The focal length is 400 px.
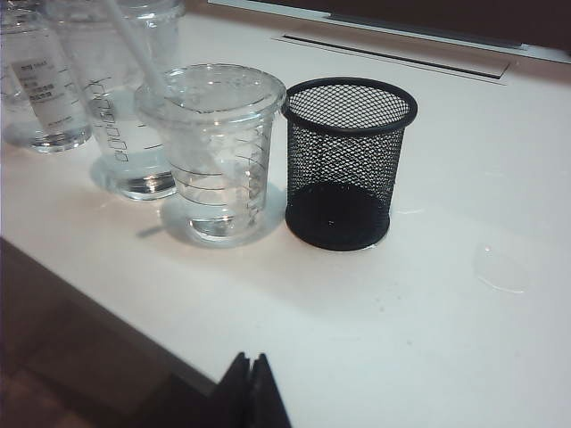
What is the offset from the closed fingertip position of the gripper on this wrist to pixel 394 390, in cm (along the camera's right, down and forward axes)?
(6.4, 5.6, 11.8)

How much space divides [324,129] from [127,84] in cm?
13.9

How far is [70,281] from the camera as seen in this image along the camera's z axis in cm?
27.2

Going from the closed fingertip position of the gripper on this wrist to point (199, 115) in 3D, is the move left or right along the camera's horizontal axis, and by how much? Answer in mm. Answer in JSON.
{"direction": "left", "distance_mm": 43}

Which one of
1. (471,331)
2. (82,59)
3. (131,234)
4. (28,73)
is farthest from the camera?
(28,73)

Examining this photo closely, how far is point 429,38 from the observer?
0.734 m

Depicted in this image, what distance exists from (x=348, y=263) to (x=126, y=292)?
5.91 inches

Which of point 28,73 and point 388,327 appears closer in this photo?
point 388,327

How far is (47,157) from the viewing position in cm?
39.7

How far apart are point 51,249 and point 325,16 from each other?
74.0 cm

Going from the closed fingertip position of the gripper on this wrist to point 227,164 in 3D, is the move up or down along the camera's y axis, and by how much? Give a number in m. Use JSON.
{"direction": "up", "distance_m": 0.068}

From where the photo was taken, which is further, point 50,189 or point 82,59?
point 50,189

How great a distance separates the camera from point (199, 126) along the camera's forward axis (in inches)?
9.25

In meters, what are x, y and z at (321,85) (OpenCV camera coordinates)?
(0.023, -0.093, 0.297)

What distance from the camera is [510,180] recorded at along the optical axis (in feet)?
1.227

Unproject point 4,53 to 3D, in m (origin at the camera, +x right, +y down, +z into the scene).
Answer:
(-0.238, -0.132, 0.336)

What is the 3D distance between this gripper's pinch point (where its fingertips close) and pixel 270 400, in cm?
1.5

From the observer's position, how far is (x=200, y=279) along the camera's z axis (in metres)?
0.274

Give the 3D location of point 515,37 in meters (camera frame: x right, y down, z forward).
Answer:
(0.368, -0.288, 0.666)

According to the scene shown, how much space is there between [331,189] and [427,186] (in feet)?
0.431

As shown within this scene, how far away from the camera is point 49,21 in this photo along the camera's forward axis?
0.262 m

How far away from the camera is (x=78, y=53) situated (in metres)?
0.265

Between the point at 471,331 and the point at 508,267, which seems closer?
the point at 471,331

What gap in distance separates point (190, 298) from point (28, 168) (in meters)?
0.238

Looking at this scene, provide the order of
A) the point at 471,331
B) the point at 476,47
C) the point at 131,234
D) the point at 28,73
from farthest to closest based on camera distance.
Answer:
the point at 476,47 > the point at 28,73 > the point at 131,234 > the point at 471,331

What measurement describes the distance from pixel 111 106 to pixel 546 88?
1.815 feet

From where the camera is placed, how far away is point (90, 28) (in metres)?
0.252
